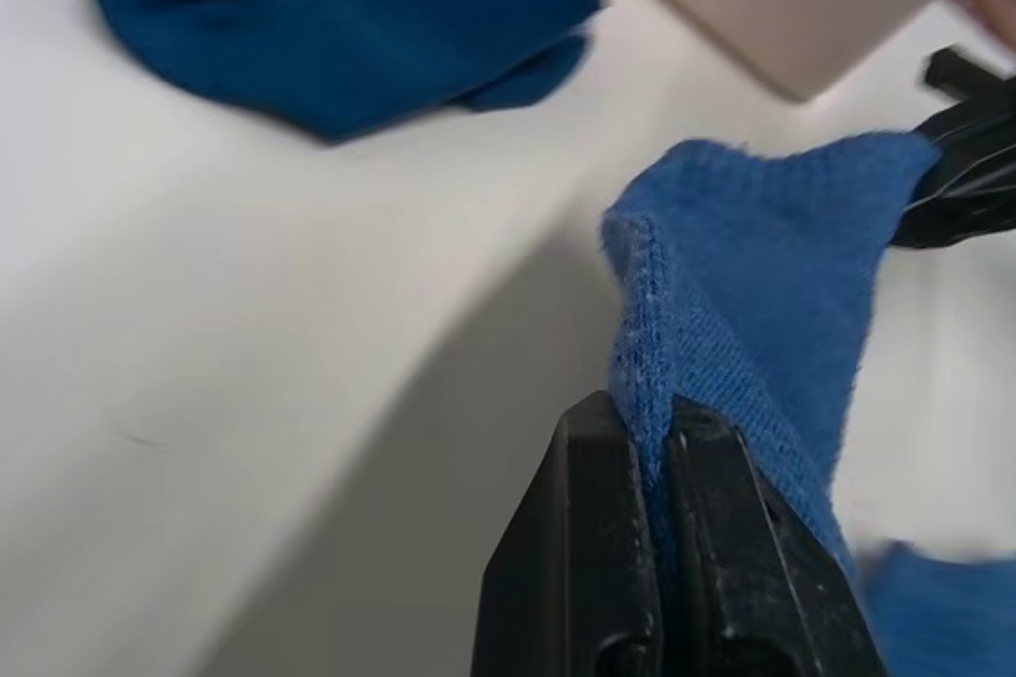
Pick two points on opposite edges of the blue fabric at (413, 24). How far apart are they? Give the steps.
True size ≈ 12.9 cm
Endpoints: (109, 24), (581, 24)
Size in the image = 581 - 109 = 472 px
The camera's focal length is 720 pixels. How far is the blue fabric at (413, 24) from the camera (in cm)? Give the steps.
Distance from the camera = focal length × true size / size in the image = 720 × 12.9 / 472 = 19.7 cm
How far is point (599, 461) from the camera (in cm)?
7.1
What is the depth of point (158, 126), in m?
0.169
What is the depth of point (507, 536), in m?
0.068
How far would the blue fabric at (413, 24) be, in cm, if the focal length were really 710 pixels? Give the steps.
Distance from the camera = focal length × true size / size in the image = 710 × 12.9 / 472 = 19.4 cm
